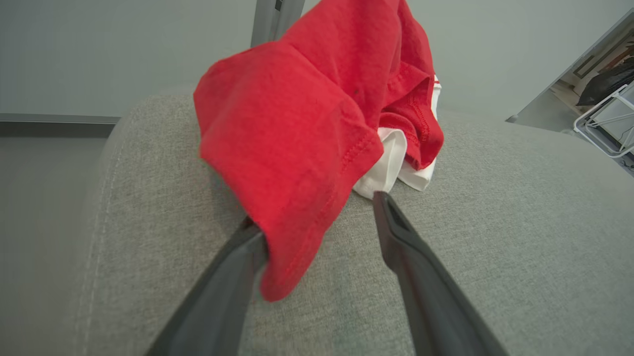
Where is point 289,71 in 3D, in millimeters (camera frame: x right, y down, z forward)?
(-12, -47, 106)

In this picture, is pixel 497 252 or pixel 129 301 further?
pixel 497 252

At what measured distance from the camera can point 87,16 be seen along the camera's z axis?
13.65 inches

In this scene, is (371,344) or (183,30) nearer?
(371,344)

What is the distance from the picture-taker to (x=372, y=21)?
131mm

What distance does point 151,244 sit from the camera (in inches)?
5.17

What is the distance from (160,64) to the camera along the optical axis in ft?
1.431

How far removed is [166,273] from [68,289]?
0.211ft

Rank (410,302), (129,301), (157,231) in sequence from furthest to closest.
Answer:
1. (157,231)
2. (129,301)
3. (410,302)

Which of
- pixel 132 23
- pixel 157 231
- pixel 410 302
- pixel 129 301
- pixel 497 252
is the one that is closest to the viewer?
pixel 410 302

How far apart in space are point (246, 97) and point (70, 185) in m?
0.569

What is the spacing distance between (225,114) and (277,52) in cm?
3.8

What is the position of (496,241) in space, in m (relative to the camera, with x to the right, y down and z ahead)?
(0.141, 0.050, 0.187)

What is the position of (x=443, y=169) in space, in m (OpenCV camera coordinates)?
(0.121, -0.008, 0.230)

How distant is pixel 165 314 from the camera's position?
0.112 meters

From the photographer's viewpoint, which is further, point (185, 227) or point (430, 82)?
point (430, 82)

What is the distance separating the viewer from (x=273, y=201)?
0.087 m

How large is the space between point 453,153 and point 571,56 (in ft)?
2.854

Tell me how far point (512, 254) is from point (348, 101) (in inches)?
6.99

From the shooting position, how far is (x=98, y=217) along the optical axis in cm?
14.8

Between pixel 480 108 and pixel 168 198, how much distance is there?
3.137 ft

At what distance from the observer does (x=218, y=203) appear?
0.490 ft

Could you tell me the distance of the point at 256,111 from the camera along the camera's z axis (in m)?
0.097
